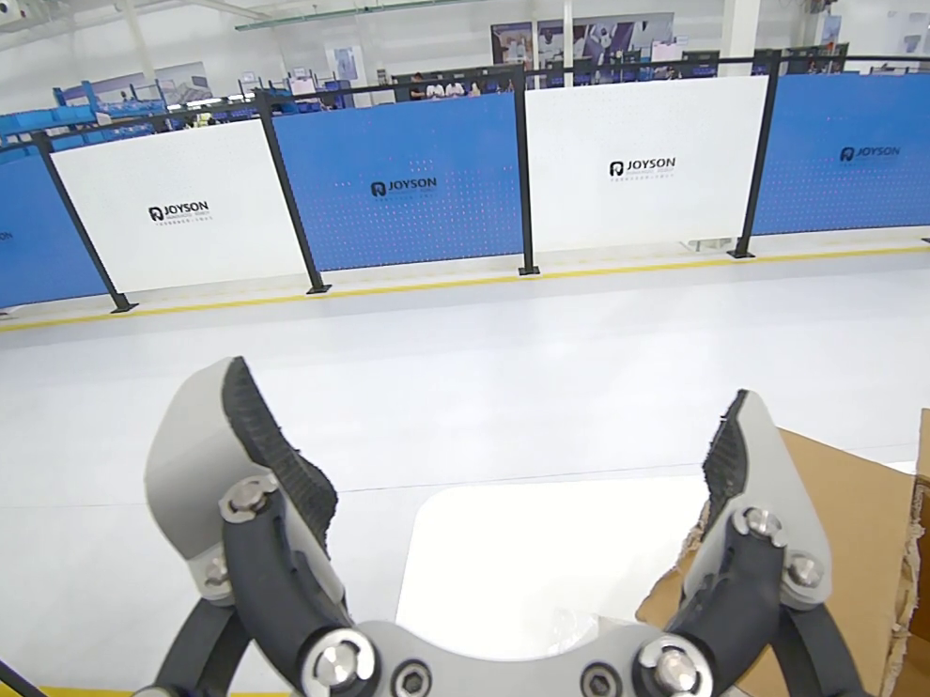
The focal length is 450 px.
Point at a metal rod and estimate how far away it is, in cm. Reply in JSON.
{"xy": [775, 72], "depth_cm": 242.6}
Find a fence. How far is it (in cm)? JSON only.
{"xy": [319, 183], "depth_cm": 267.3}
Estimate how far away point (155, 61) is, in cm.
792.4
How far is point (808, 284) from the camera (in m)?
2.61
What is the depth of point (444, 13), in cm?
787.7
